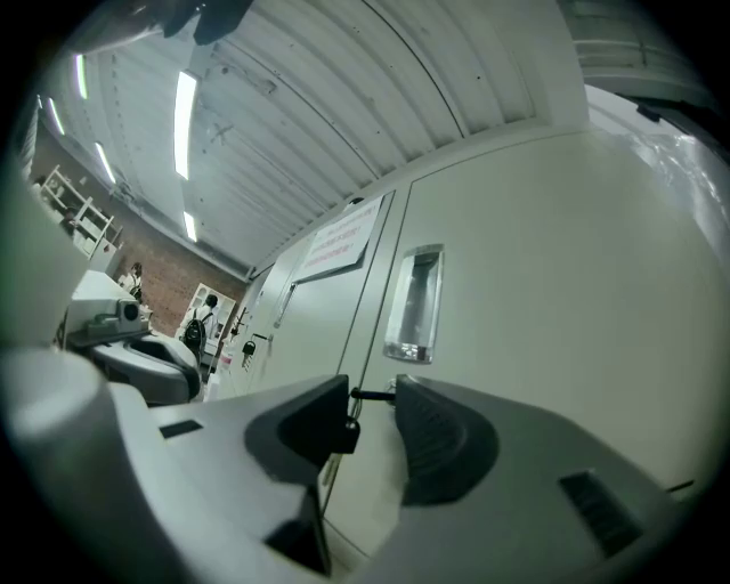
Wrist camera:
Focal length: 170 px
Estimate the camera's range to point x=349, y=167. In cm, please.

125.8 centimetres.

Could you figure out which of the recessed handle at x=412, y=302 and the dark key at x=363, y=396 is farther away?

The recessed handle.

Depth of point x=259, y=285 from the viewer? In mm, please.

3757 millimetres.

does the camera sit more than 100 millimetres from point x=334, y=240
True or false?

True.

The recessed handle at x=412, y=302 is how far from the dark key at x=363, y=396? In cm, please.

8.1 centimetres.

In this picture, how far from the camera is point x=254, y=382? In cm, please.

27.1 centimetres.

